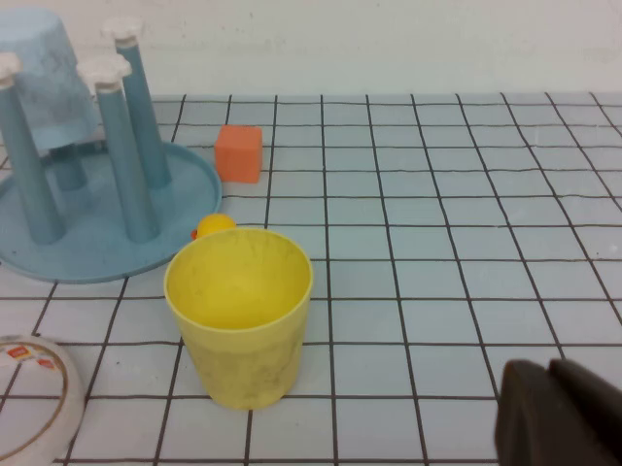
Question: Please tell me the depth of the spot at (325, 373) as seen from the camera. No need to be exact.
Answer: 0.37m

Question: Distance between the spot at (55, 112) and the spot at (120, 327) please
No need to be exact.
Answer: 0.17m

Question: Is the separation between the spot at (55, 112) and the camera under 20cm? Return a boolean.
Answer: false

